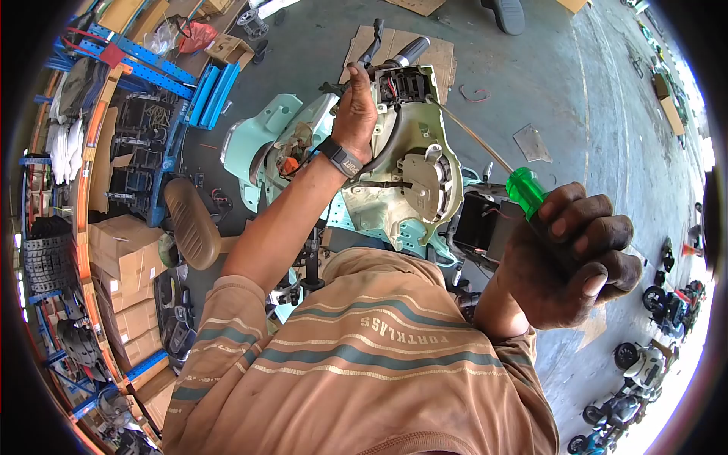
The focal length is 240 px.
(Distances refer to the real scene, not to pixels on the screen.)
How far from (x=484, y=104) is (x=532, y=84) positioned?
2.020 feet

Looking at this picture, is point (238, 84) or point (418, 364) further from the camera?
point (238, 84)

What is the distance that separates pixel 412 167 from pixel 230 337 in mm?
350

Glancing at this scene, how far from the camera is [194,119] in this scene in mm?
1323

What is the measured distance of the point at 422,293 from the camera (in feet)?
1.075

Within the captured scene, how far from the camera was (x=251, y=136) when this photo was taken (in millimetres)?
614

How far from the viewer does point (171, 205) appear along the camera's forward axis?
3.491 ft

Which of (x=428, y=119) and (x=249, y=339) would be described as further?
(x=428, y=119)

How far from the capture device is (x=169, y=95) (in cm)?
122.7

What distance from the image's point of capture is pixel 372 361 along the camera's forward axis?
201 millimetres

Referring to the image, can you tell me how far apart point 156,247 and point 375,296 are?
1.940 m

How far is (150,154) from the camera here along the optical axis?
49.52 inches

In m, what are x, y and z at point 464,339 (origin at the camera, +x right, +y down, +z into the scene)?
(0.122, 0.140, 0.244)

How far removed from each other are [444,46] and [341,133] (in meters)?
1.736

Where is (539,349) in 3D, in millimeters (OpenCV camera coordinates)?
(1577, 1115, 1447)

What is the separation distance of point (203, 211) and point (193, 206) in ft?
0.273

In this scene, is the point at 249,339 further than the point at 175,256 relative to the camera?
No

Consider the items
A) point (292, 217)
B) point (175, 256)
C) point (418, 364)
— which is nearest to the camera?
point (418, 364)

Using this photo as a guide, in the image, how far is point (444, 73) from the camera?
131.8 cm

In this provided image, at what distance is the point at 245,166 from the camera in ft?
2.125

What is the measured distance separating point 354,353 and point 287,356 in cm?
6.5

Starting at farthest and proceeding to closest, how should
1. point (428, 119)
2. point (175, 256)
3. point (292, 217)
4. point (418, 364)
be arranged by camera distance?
1. point (175, 256)
2. point (428, 119)
3. point (292, 217)
4. point (418, 364)

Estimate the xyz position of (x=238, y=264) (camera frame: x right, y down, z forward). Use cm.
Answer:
(-16.9, 5.2, 27.7)
